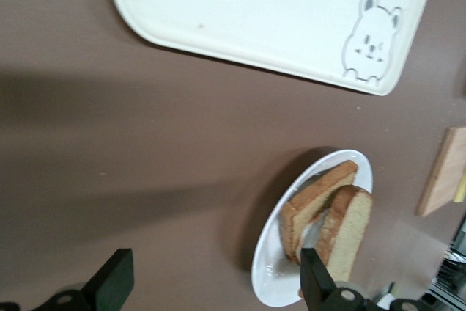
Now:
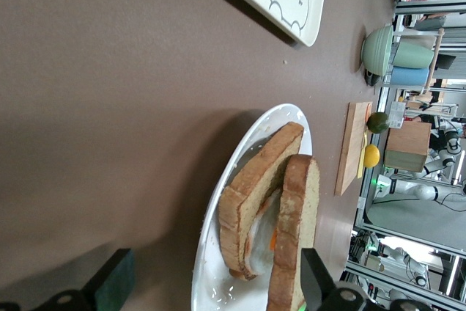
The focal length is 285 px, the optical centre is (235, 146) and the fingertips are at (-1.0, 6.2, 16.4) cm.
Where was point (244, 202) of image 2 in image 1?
[296, 214]
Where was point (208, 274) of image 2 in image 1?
[268, 252]
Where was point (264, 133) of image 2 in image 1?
[324, 167]
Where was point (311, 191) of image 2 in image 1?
[355, 215]
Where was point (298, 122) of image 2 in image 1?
[355, 161]
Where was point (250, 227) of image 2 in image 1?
[302, 230]
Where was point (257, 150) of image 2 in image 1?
[317, 179]
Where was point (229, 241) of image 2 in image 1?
[286, 236]
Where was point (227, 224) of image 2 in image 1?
[285, 225]
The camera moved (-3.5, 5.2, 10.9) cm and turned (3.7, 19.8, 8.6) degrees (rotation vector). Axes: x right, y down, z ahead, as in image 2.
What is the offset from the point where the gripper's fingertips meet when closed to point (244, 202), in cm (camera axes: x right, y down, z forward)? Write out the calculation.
Same point in image 1: (296, 214)
Lens distortion: small
With the camera's turn undone = (296, 214) rotated by (-3.7, -19.8, -8.6) degrees = (208, 230)
Parallax in x = 208 − 244 = -36 px
Pixels from centre = 208 − 235 = -27 px
Depth = (focal length × move right − pixels from centre × move ahead) / parallax = (285 × (-3.5) − (-27) × 10.9) / (-36) = (-997.5 − (-294.3)) / (-36) = -703.2 / (-36) = 19.5 cm
Right of the camera = (x − centre x) × depth / focal length = (244 − 235) × 19.5 / 285 = 0.6 cm
Down from the camera = (y − centre y) × depth / focal length = (202 − 146) × 19.5 / 285 = 3.8 cm
From the fingertips = (right, down, depth) − fingertips = (0.6, 3.8, 19.5) − (-1.0, 6.2, 16.4) = (1.6, -2.4, 3.1) cm
If I closed now, would that point be between the fingertips? no
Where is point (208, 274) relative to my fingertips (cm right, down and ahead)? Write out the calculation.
Same point in image 1: (268, 252)
Lens distortion: small
With the camera's turn undone = (268, 252) rotated by (-3.7, -19.8, -8.6) degrees = (186, 276)
Parallax in x = 186 − 208 = -22 px
Pixels from centre = 186 − 235 = -49 px
Depth = (focal length × move right − pixels from centre × move ahead) / parallax = (285 × (-3.5) − (-49) × 10.9) / (-22) = (-997.5 − (-534.1)) / (-22) = -463.4 / (-22) = 21.1 cm
Right of the camera = (x − centre x) × depth / focal length = (208 − 235) × 21.1 / 285 = -2.0 cm
Down from the camera = (y − centre y) × depth / focal length = (274 − 146) × 21.1 / 285 = 9.5 cm
From the fingertips = (right, down, depth) − fingertips = (-2.0, 9.5, 21.1) − (-1.0, 6.2, 16.4) = (-1.0, 3.3, 4.7) cm
If I closed now, would that point be between the fingertips? no
